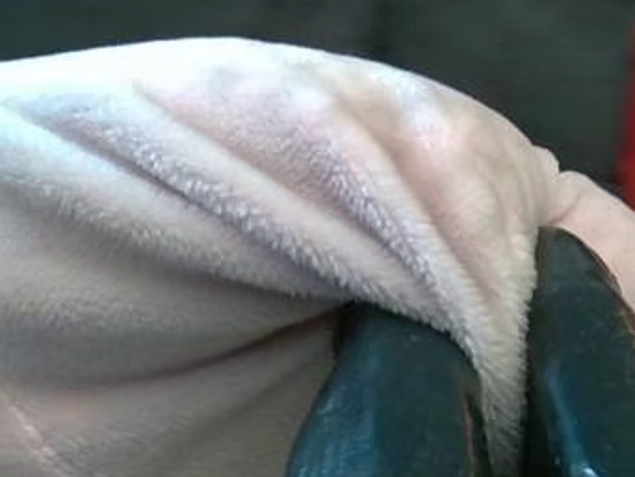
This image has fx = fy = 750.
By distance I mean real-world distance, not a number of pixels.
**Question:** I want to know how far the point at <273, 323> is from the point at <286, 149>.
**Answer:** roughly 1.9 cm

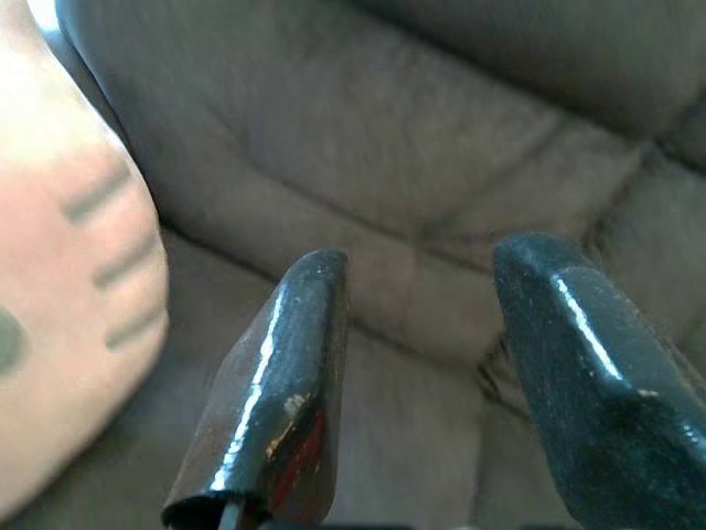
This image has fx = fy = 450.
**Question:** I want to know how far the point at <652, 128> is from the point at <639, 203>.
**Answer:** roughly 7.4 cm

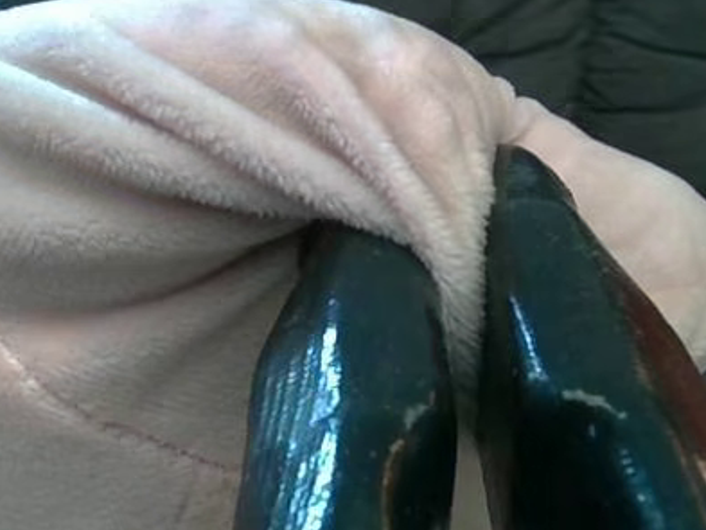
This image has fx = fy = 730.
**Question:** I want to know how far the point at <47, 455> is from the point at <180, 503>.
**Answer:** roughly 1.7 cm

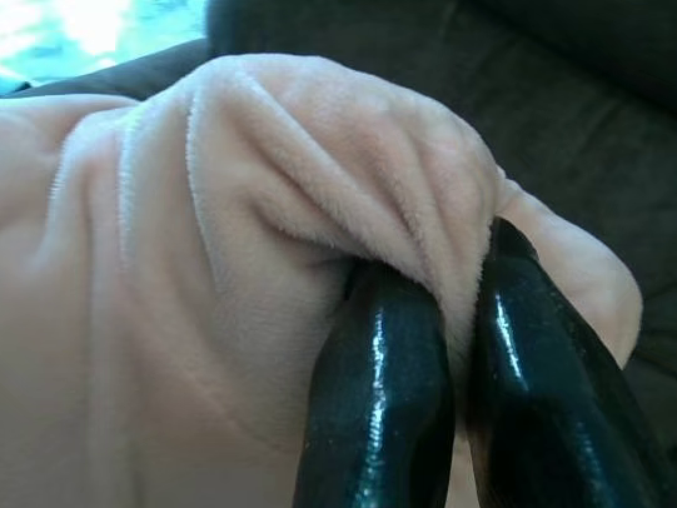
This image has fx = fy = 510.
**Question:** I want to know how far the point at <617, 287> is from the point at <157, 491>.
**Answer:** roughly 10.0 cm

